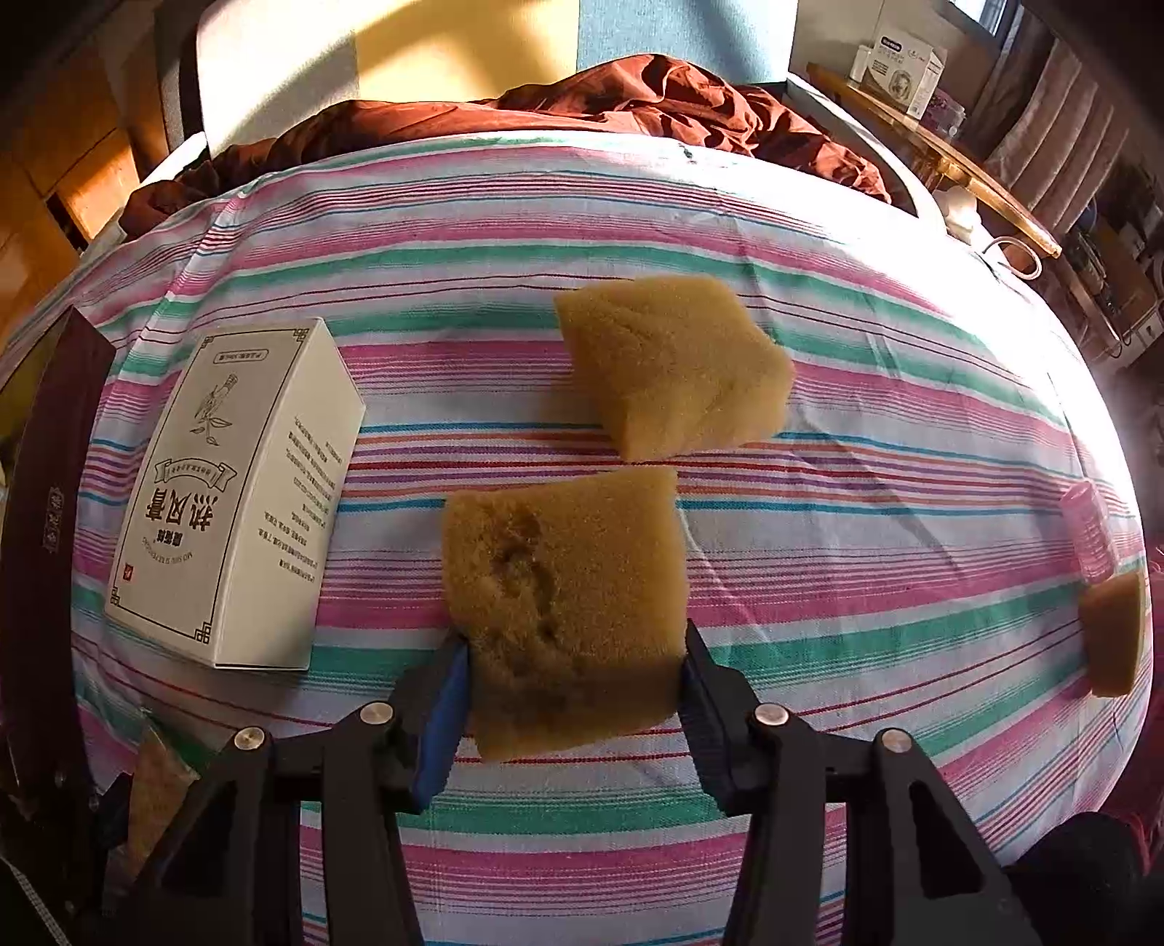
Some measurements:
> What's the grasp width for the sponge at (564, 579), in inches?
Roughly 2.1 inches
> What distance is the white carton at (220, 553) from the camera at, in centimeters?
Roughly 7.9 centimeters
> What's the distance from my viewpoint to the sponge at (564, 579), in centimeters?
Roughly 10.3 centimeters
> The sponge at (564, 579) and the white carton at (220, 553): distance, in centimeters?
Roughly 8.3 centimeters
